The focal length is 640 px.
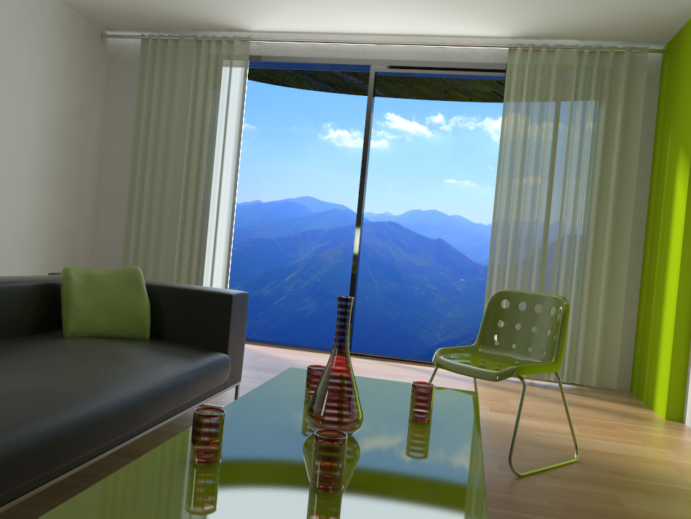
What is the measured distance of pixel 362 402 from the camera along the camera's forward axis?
2.27 meters

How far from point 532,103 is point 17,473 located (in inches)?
175

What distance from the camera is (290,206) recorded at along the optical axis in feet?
37.6

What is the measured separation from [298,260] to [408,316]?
7.22ft

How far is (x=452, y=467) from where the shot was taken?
5.43 ft

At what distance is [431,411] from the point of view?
6.87 feet

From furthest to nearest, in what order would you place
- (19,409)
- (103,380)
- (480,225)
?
(480,225), (103,380), (19,409)

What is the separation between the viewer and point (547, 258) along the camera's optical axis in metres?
4.93

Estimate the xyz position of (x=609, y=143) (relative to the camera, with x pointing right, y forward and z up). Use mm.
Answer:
(2000, 4860, 877)

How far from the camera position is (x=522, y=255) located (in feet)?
16.2

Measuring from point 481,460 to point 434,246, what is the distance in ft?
32.0

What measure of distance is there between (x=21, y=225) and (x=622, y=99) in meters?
4.64

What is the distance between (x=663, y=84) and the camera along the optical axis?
4.79 m

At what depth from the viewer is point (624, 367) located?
194 inches

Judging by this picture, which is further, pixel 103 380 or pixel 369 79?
pixel 369 79

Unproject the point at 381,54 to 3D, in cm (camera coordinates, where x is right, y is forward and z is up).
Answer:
(30, 530, 170)

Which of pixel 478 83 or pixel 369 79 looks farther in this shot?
pixel 478 83

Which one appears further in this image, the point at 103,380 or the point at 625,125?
the point at 625,125

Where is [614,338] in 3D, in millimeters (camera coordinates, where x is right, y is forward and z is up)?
(2024, 4825, -593)

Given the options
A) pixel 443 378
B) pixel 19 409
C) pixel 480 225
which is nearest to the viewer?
pixel 19 409

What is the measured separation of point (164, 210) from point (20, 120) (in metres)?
1.30

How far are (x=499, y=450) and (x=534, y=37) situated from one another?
328 centimetres

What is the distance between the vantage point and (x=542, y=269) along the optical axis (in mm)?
4923
